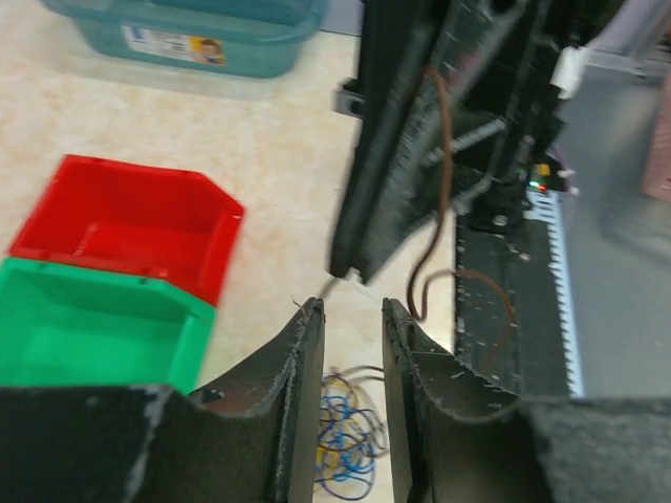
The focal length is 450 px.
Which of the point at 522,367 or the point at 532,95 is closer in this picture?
the point at 532,95

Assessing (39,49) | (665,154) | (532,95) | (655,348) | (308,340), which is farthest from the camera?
(39,49)

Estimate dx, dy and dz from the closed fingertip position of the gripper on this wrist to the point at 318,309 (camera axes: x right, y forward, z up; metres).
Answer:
(-0.011, -0.015, 0.002)

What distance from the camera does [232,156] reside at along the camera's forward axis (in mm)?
573

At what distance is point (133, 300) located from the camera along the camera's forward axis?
0.424 meters

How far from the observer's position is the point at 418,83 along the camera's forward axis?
0.394ft

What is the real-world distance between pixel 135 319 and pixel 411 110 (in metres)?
0.418

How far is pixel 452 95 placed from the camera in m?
0.118

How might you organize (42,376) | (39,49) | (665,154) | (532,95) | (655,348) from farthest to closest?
(39,49) → (665,154) → (655,348) → (42,376) → (532,95)

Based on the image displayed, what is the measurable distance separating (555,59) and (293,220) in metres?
0.408

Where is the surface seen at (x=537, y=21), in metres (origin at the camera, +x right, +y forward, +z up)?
(0.061, 0.133, 0.069)

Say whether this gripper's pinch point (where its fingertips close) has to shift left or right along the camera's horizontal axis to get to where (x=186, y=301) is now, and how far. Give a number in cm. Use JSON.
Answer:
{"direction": "left", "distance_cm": 14.0}

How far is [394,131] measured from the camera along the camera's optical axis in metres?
0.119

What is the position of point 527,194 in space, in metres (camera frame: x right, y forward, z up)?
(0.248, 0.573, 0.074)

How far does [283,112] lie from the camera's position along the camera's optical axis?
617 mm

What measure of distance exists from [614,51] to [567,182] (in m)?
0.335

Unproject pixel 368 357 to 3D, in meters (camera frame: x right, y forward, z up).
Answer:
(0.034, 0.459, -0.108)

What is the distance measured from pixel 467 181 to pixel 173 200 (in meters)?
0.389

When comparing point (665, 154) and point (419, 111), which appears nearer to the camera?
point (419, 111)

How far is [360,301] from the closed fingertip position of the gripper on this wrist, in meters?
0.342

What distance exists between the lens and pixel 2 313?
1.289ft

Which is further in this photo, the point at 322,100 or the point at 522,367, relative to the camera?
the point at 322,100

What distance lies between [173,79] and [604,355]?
642 mm

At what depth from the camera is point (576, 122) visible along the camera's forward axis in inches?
25.49

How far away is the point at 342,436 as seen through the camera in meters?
0.420

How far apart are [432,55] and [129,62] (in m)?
0.648

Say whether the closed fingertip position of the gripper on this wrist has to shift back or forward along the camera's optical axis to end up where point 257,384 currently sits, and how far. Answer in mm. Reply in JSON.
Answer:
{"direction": "back", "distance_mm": 69}
